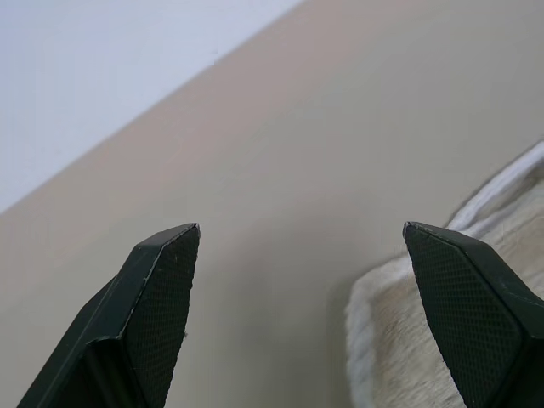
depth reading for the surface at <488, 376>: 0.064 m
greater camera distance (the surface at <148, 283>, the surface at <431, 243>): The surface at <431, 243>
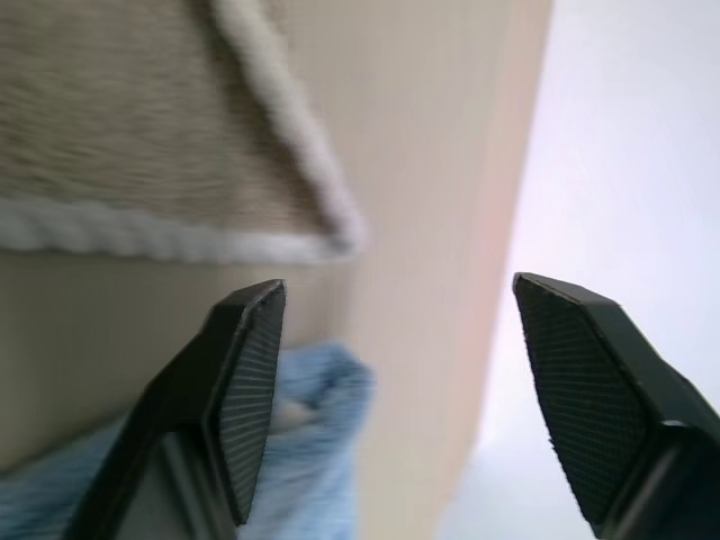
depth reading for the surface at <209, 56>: 0.087 m
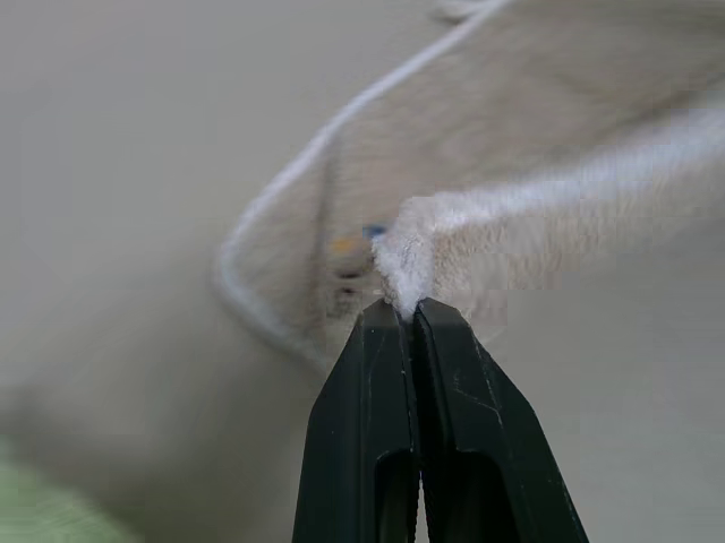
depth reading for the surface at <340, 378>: 0.068 m
